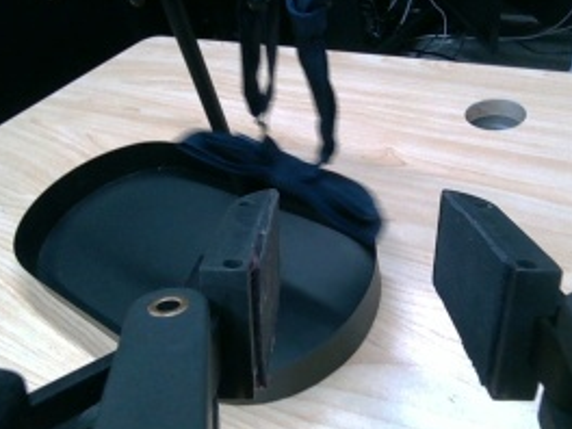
Input: The dark blue strap at pixel 313,57 and the black oval tray at pixel 133,237: which one is nearer to the camera?
Output: I'd say the dark blue strap.
Input: How far into the scene is the spot at 59,11, counting from the camera?
Output: Maybe 1.058 m.
Input: If I'm looking through this camera, how far away is the spot at 566,40?
Output: Approximately 1.632 m.
Input: Give the range difference of the spot at 79,59 relative to the spot at 417,356.
Output: 0.861 m.
Input: Camera-to-spot at 547,11 range?
Output: It's about 1.668 m away.
Input: Now find how far the spot at 35,219 is from the black oval tray at pixel 133,237.
Output: About 0.084 m.
